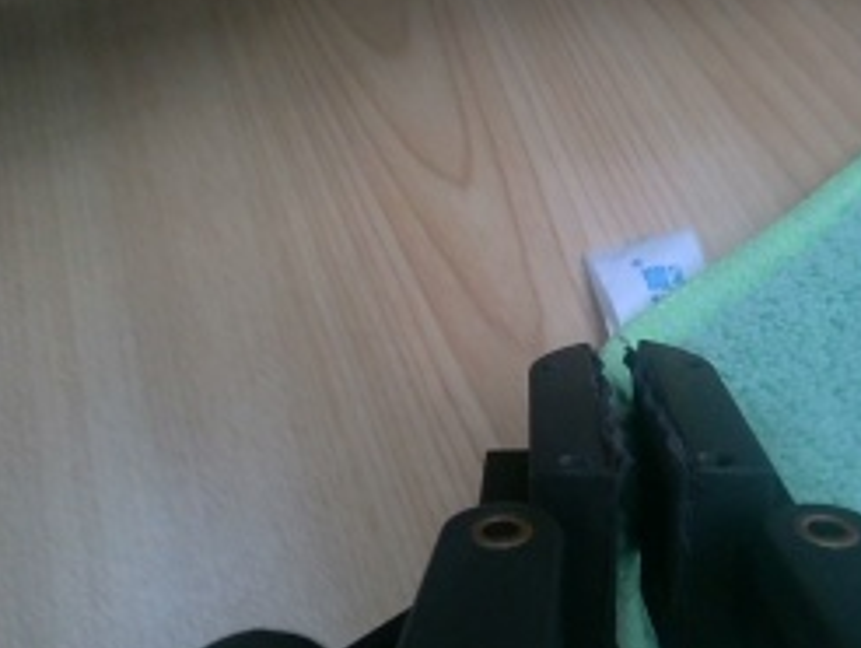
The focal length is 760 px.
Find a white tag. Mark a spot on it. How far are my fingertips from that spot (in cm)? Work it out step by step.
Where the fingertips would meet: pixel (607, 422), depth ~ 11.2 cm
White tag: pixel (638, 271), depth ~ 14.0 cm
Ahead = object depth - fingertip depth = 14.0 - 11.2 = 2.8 cm
Right of the fingertips ~ 0.8 cm
Down from the fingertips ~ -2.6 cm
Straight-line distance = sqrt(ahead**2 + right**2 + down**2) = sqrt(2.8**2 + 0.8**2 + (-2.6)**2) = 3.9 cm
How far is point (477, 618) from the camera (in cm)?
6.2
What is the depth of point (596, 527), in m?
0.079
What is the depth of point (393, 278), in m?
0.143
